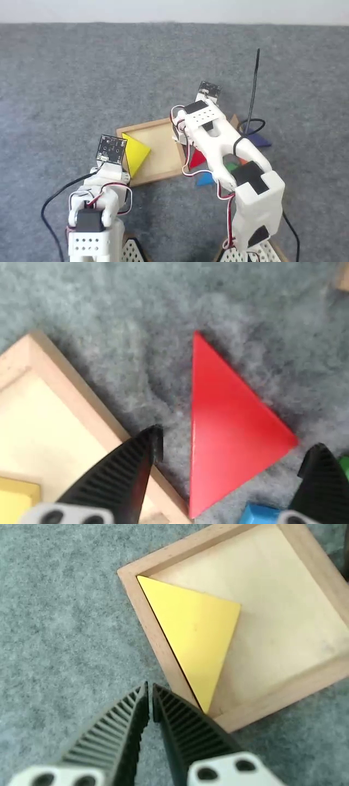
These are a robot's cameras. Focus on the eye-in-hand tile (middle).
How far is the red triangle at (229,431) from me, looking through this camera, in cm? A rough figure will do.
11 cm
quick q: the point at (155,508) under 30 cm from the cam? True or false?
true
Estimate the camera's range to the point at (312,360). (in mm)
102 mm
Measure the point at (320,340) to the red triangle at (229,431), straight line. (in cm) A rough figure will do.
5 cm
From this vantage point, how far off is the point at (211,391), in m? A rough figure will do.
0.10 m
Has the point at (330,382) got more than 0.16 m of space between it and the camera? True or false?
false
